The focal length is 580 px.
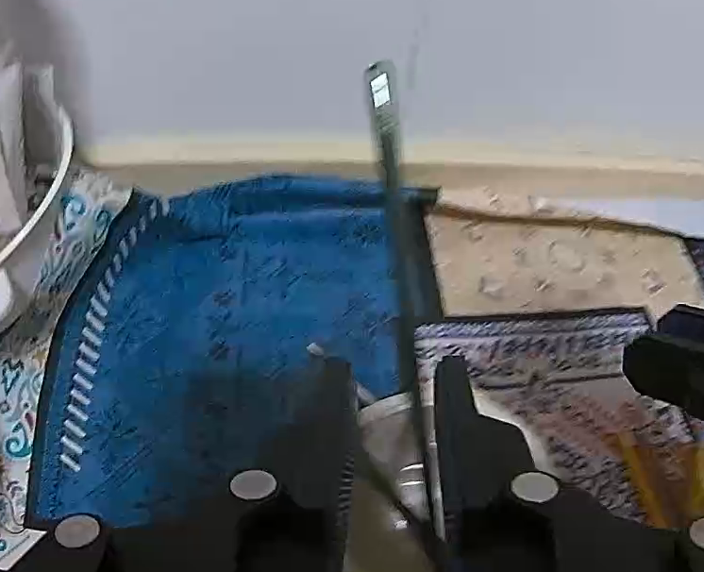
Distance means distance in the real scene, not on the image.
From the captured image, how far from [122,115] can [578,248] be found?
1.109 feet

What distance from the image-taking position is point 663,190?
1.348 feet

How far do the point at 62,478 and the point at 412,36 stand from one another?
0.328m

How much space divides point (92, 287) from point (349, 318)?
161 millimetres

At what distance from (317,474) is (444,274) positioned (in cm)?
30.3

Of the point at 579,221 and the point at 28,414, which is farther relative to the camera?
the point at 579,221

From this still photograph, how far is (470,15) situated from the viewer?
1.041 feet

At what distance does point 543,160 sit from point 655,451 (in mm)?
218

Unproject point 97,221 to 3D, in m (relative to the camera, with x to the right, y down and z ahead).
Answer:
(-0.145, -0.034, 0.306)

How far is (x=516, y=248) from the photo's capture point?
1.306 ft

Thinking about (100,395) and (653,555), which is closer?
(653,555)

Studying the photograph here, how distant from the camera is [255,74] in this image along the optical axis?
345 mm

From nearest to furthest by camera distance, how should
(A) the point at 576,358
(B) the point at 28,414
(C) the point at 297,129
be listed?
(B) the point at 28,414 < (A) the point at 576,358 < (C) the point at 297,129

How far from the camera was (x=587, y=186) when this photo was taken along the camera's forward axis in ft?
1.324

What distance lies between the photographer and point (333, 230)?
39.9 centimetres

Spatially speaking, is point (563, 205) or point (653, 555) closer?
point (653, 555)

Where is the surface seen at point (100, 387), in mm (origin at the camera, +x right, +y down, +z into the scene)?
(-147, 61, 314)

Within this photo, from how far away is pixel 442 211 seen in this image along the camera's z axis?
0.417 m

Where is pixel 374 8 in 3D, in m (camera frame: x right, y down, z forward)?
(0.011, -0.163, 0.313)

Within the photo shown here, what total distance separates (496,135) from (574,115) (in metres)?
0.058

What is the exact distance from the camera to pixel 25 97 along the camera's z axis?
29.0 cm

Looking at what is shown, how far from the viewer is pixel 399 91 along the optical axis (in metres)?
0.360

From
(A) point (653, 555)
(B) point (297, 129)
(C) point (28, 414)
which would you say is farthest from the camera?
(B) point (297, 129)
